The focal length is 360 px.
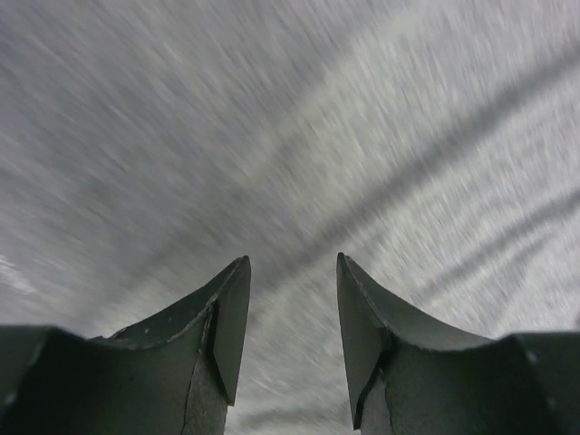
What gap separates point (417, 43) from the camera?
0.508ft

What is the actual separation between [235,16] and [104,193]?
0.09 metres

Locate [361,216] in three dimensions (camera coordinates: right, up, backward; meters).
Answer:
(0.034, 0.001, -0.184)

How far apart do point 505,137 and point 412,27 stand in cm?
8.4

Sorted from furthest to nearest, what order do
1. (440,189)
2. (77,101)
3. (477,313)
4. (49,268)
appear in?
(477,313) → (440,189) → (49,268) → (77,101)

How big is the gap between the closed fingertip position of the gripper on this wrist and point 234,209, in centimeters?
3.7

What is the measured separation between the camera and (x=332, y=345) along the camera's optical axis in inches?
8.53

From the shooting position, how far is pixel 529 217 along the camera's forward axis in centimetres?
22.2

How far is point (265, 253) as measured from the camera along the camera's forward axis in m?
0.18

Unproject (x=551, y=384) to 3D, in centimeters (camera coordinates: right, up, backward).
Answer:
(2.2, -1.4, -3.1)

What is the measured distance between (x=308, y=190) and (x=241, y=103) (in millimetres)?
50

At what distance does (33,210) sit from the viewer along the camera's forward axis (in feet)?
0.45

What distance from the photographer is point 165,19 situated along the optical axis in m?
0.12

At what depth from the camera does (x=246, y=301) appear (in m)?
0.13

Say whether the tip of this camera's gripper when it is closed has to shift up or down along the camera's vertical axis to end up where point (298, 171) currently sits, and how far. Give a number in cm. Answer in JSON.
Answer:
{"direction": "up", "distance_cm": 4.0}

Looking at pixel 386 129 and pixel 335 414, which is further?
pixel 335 414

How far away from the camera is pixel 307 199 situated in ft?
0.56

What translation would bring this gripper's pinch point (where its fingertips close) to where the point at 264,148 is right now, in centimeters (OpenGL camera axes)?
(-1.2, 4.9, -0.5)

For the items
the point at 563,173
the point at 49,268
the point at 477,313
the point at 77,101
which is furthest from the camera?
the point at 477,313

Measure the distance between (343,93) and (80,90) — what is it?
10.2 cm

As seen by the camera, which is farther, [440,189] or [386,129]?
[440,189]

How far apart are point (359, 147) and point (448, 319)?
145 mm

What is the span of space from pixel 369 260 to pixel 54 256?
15.0cm

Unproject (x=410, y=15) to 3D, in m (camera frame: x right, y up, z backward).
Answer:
(0.049, 0.086, -0.149)

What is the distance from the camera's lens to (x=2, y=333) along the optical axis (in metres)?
0.03

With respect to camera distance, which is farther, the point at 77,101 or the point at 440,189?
the point at 440,189

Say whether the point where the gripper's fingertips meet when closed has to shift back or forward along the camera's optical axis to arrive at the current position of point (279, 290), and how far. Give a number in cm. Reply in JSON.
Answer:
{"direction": "forward", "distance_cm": 3.9}
